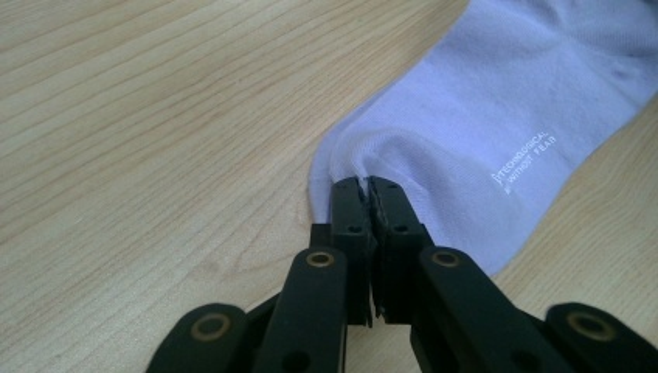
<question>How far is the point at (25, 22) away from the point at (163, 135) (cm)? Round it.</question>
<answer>8 cm</answer>
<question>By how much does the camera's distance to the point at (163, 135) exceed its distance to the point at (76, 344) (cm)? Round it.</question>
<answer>3 cm</answer>
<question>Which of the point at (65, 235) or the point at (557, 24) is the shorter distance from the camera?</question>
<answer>the point at (65, 235)</answer>
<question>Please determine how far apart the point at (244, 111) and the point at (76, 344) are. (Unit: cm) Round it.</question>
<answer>10 cm</answer>
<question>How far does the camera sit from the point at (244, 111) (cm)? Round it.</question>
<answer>14 cm</answer>
